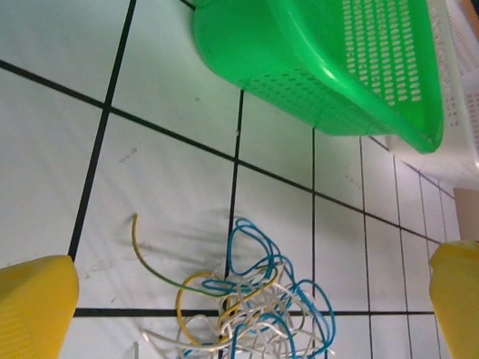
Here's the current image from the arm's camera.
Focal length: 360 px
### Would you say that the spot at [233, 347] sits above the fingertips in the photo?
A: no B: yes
A

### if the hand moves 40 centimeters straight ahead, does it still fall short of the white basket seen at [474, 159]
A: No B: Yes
A

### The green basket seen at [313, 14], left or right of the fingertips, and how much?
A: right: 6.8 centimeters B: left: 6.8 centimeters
A

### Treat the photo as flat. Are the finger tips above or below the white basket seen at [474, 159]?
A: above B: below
B

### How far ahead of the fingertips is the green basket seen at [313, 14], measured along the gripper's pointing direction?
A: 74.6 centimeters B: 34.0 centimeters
B

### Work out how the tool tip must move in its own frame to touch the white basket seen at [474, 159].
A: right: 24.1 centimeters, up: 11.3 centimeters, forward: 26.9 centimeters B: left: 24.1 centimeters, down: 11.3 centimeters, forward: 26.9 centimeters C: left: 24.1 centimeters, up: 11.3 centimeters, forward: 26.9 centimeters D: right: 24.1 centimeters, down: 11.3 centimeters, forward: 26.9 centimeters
D

